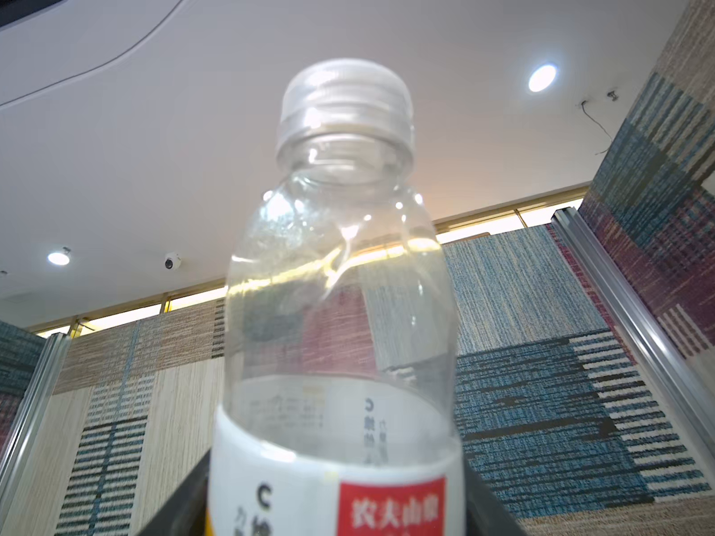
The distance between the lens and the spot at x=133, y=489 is 514 mm.
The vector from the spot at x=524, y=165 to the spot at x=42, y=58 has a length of 2568 mm.
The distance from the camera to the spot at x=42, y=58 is 1116 mm.
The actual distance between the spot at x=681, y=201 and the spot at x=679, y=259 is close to 75 mm.
